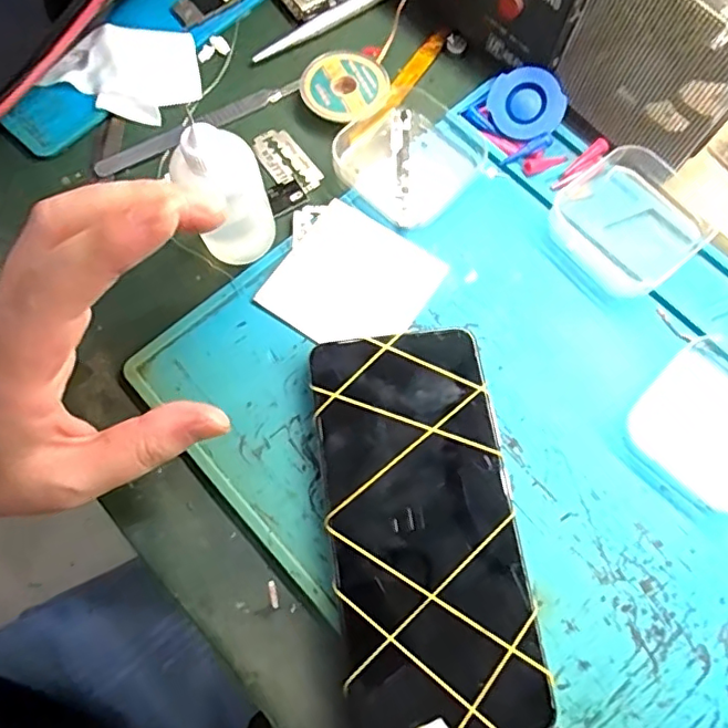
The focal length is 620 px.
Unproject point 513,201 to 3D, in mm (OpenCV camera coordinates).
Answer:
(74, -80, 306)

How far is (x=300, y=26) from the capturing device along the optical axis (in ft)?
1.11

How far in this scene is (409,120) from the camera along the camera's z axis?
32.0cm

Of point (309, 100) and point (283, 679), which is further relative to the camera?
point (309, 100)

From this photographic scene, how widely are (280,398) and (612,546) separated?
0.15 meters

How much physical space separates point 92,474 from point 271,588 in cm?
8.3

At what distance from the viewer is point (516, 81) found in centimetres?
31.1

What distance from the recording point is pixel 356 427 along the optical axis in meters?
0.26

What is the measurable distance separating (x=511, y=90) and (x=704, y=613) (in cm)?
25.5

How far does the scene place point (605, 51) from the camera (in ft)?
0.94

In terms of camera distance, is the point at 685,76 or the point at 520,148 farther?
the point at 520,148

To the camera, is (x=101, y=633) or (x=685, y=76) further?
(x=101, y=633)

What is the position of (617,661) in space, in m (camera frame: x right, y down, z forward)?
(0.099, 0.116, 0.241)

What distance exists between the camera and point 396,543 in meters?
0.24

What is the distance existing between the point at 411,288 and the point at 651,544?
0.495 feet

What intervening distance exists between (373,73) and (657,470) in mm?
239

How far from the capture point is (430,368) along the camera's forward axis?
0.27 meters

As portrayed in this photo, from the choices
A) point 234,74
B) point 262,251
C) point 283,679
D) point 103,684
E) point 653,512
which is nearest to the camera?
point 283,679

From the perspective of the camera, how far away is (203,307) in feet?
0.94

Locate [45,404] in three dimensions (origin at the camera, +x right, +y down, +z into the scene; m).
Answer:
(-0.101, 0.013, 0.197)

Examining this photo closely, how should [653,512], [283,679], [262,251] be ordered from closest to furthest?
[283,679] < [653,512] < [262,251]

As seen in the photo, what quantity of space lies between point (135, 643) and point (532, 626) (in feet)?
1.09

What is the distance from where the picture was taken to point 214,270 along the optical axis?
29.5cm
